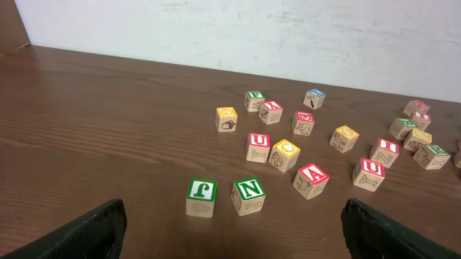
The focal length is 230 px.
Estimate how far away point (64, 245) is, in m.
0.063
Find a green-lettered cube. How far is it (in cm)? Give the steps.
Pixel: (255, 98)
Edges: (254, 91), (254, 111)
Size in pixels = 111 - 91 = 20 px
Physical size ≈ 3.9 cm
Depth = focal length × physical size / size in pixels = 230 × 3.9 / 20 = 44.9 cm
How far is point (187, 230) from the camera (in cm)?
24.9
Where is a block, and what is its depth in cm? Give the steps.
Pixel: (248, 193)
Edges: (231, 200), (264, 191)
Size in pixels = √((264 - 231)² + (200 - 191)²) = 34 px
Physical size ≈ 4.1 cm
Depth = focal length × physical size / size in pixels = 230 × 4.1 / 34 = 27.7 cm
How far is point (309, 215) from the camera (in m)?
0.283
